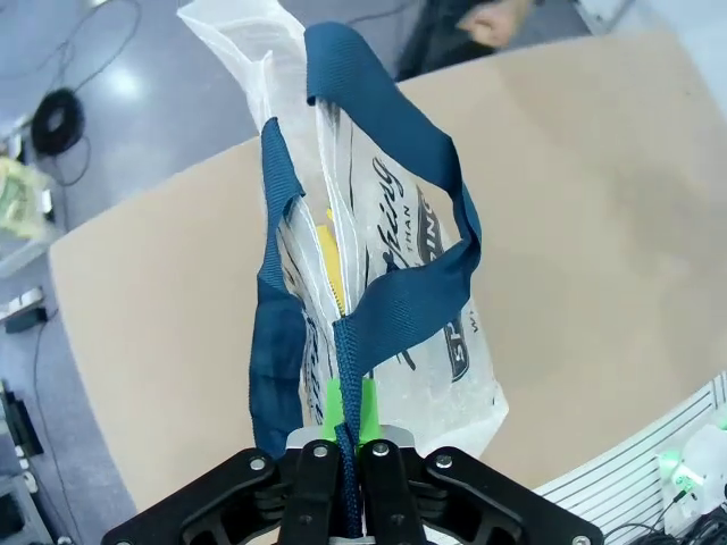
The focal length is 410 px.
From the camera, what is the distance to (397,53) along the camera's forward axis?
4.617ft

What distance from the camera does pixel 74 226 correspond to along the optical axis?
1.456 m

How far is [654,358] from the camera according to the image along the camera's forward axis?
51.2 centimetres

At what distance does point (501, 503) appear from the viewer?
8.4 cm

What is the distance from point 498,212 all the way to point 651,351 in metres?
0.317

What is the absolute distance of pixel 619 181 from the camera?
20.29 inches

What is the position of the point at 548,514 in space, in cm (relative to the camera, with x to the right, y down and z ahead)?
(4.0, 5.0, 7.8)

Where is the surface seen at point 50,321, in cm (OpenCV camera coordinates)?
(-150.1, 12.6, 150.4)

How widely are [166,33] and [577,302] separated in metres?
1.958

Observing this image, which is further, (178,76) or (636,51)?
(178,76)

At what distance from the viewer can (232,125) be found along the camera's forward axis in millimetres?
1439

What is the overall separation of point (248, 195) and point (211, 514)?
0.499 meters

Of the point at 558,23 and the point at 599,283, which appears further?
the point at 558,23

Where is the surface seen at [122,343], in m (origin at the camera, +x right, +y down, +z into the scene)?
(-0.368, 0.071, 0.526)

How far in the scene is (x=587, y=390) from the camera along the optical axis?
0.514m

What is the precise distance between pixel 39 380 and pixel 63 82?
151.2 cm

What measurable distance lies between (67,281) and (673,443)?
1159 millimetres

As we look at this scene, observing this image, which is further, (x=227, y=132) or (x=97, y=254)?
(x=227, y=132)

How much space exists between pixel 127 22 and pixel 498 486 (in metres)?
2.317

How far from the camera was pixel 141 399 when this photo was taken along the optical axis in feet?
1.723

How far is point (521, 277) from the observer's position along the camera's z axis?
51.8cm
